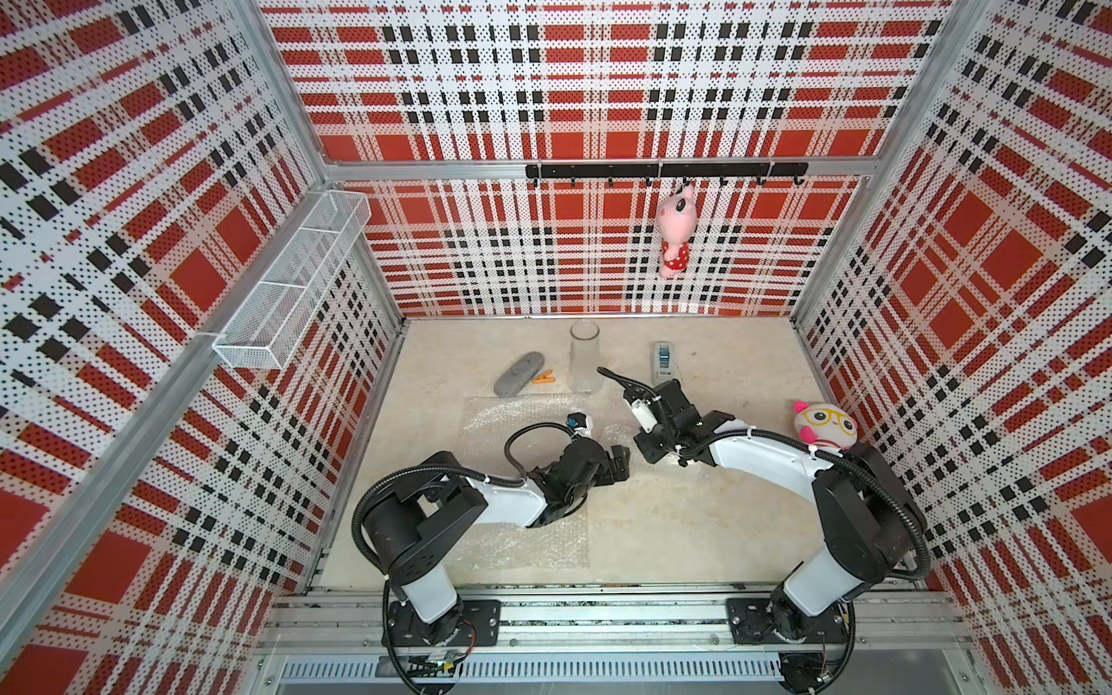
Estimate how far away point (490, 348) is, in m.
1.18
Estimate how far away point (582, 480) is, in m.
0.72
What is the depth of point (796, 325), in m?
1.25
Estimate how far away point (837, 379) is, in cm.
110.5
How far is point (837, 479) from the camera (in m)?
0.47
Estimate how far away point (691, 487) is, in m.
0.91
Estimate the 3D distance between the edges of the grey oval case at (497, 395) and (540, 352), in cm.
16.3
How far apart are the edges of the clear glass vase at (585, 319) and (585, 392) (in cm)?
21.2
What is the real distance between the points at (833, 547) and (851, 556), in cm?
2.2
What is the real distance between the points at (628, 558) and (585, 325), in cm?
48.9
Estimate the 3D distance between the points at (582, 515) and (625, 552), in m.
0.11
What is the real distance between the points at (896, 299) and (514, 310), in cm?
95.3
